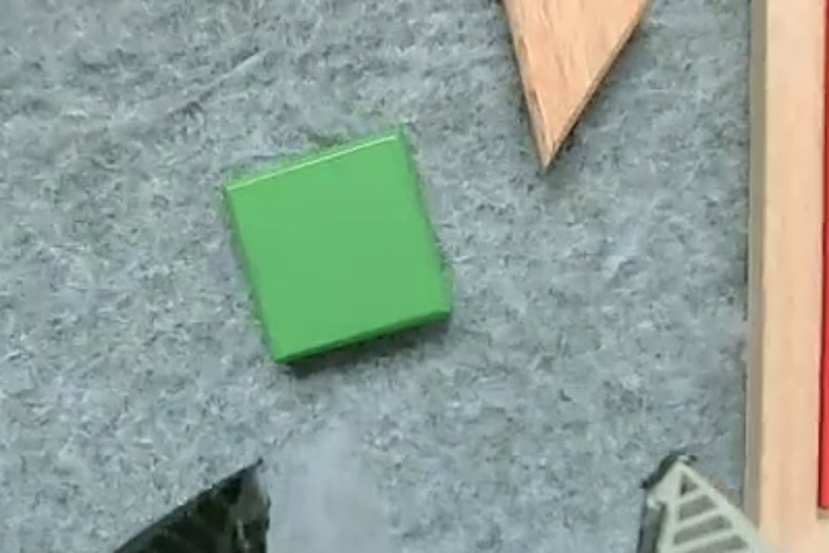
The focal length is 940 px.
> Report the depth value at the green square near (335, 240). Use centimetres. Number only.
17.3
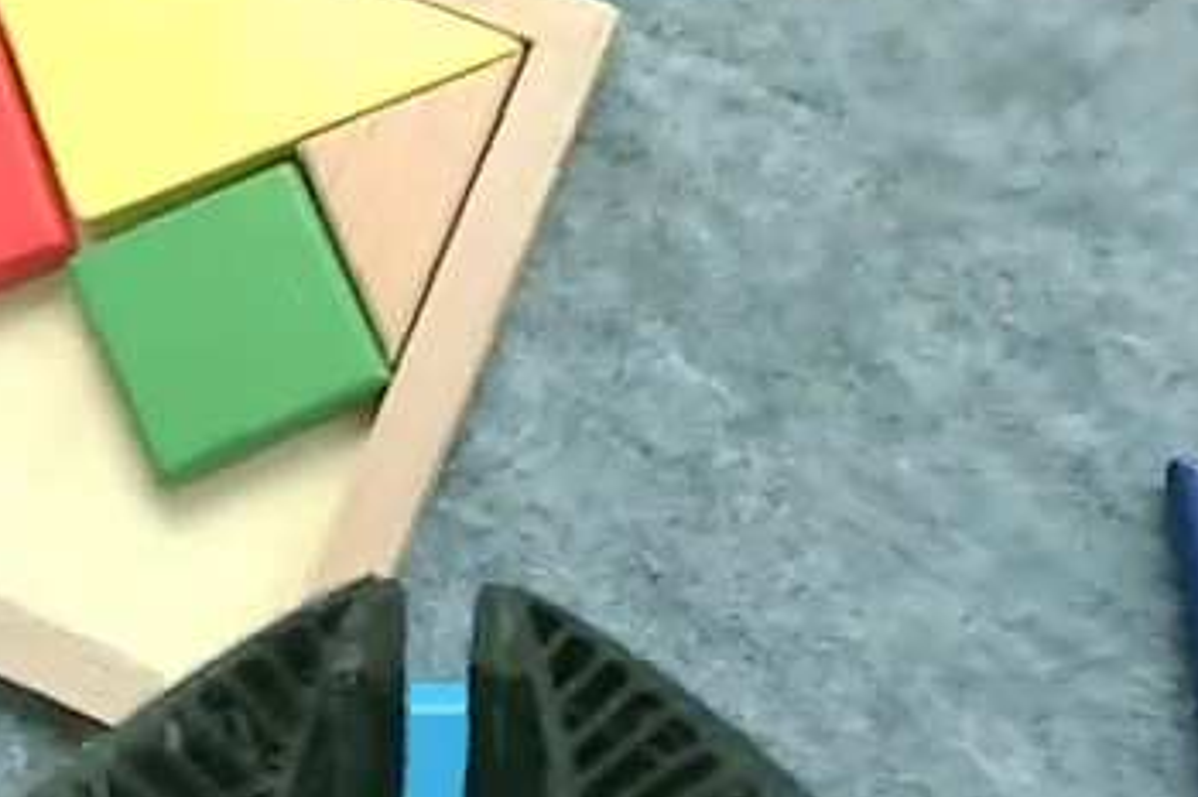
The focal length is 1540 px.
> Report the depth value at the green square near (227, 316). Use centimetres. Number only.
21.3
